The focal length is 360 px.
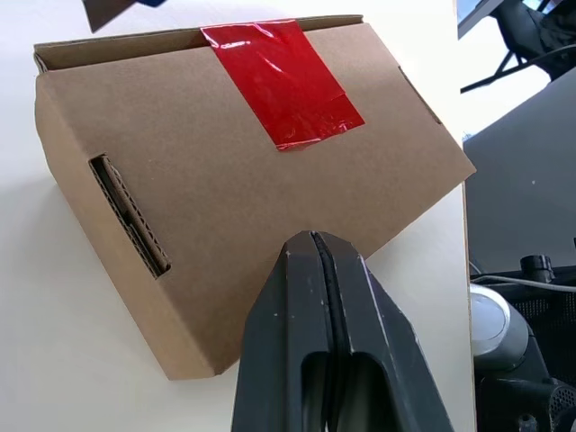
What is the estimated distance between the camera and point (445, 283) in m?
0.19

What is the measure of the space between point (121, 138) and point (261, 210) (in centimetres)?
4.1

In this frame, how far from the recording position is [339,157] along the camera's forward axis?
0.12m

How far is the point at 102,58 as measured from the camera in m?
0.10

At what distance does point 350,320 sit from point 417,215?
0.259 ft

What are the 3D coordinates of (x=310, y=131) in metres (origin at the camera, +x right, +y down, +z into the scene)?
(0.008, -0.029, 0.121)

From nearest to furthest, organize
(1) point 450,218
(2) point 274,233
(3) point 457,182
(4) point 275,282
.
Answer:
(4) point 275,282 → (2) point 274,233 → (3) point 457,182 → (1) point 450,218

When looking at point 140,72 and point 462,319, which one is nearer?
point 140,72

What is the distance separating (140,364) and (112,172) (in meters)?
0.07

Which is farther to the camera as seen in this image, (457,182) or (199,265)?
(457,182)

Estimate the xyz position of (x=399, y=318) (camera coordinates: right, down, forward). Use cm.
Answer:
(2.0, 1.8, 6.4)

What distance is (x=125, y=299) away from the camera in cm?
11.9

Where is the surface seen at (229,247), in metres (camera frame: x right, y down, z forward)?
(-0.015, 0.008, 0.093)

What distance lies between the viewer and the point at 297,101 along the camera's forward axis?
124 millimetres

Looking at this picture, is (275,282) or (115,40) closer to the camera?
(275,282)

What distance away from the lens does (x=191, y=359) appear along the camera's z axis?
86 millimetres

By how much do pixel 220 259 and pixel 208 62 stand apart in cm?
6.6

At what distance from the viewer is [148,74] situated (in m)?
0.10

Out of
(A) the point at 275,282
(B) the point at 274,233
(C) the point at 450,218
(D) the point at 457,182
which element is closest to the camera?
(A) the point at 275,282

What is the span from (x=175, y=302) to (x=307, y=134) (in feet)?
0.23

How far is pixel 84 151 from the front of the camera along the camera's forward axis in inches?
3.46

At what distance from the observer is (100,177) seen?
0.09 metres
